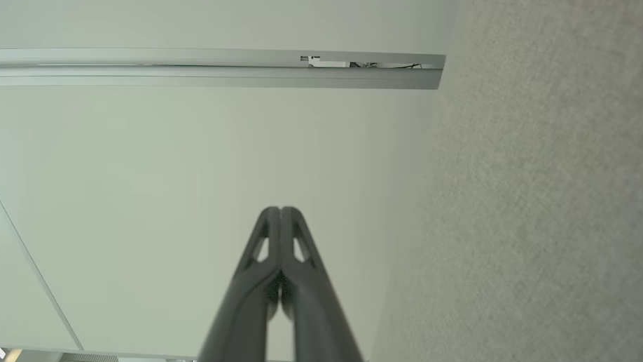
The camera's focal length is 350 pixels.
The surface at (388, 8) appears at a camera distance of 60.4 cm.
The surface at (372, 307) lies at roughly 99.5 cm from the camera.
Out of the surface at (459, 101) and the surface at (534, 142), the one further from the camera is the surface at (459, 101).
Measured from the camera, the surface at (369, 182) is 78.2 cm away.
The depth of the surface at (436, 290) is 33.3 cm.
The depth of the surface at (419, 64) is 65.6 cm.
